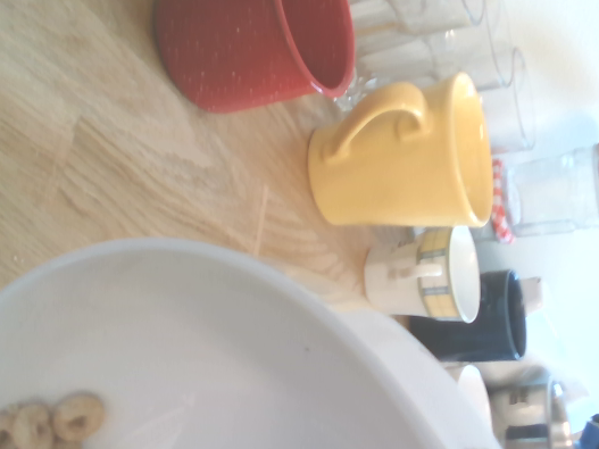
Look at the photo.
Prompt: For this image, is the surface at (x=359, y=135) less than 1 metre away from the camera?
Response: Yes.

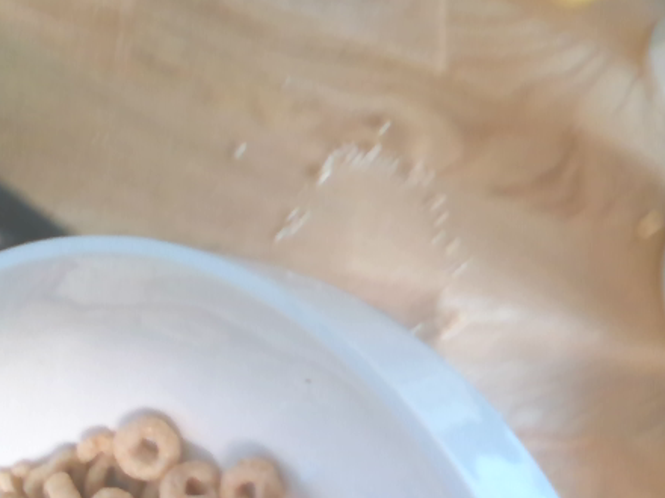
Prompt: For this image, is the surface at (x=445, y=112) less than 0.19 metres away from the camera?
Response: No.

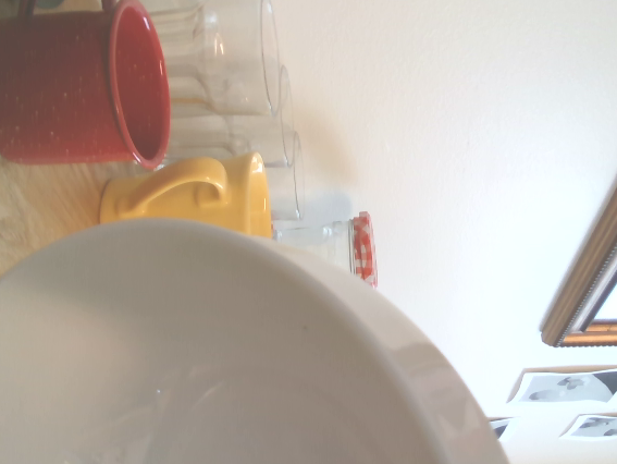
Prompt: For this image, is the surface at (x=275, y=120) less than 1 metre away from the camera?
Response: Yes.

